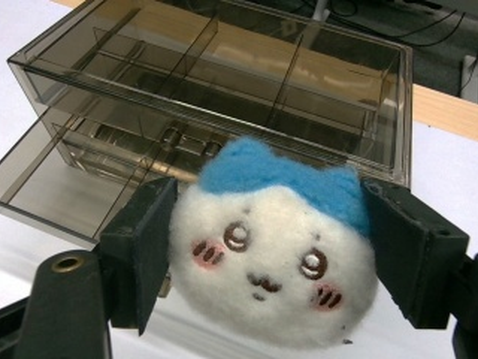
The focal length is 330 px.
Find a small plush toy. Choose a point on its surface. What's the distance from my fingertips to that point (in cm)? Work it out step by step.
Where the fingertips would meet: at (265, 204), depth ≈ 11.2 cm
Small plush toy: at (272, 258), depth ≈ 7.0 cm
Forward = object depth - fingertip depth = 7.0 - 11.2 = -4.2 cm
Right of the fingertips ≈ -0.2 cm
Down from the fingertips ≈ 0.9 cm
Total distance = √(forward² + right² + down²) = √((-4.2)² + (-0.2)² + 0.9²) = 4.3 cm
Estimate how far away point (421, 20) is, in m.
1.741
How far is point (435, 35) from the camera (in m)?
1.681
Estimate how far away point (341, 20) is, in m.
1.663
